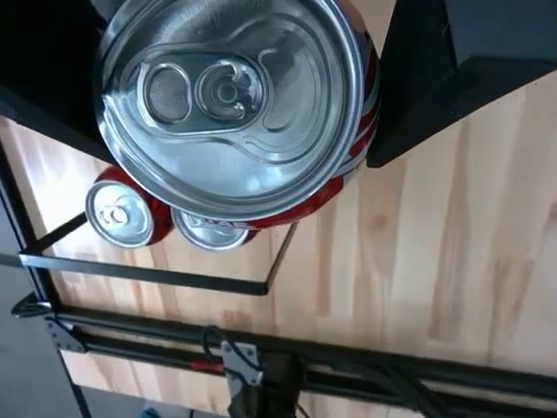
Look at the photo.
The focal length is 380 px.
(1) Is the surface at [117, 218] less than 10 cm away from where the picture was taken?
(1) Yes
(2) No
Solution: (2)
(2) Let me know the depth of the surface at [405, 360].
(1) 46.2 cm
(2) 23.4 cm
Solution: (1)
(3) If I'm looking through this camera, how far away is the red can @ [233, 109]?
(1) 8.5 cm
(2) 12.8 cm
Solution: (1)
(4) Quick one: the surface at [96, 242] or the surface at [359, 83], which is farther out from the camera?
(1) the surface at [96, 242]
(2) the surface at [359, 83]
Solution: (1)
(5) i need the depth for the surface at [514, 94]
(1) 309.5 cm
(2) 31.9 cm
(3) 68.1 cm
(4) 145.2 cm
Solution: (2)
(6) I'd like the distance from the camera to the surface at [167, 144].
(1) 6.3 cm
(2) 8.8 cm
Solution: (2)
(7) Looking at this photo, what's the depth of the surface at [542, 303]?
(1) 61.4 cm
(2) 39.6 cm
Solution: (2)
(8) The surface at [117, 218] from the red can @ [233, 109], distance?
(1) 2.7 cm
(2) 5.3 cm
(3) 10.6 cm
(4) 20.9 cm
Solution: (4)
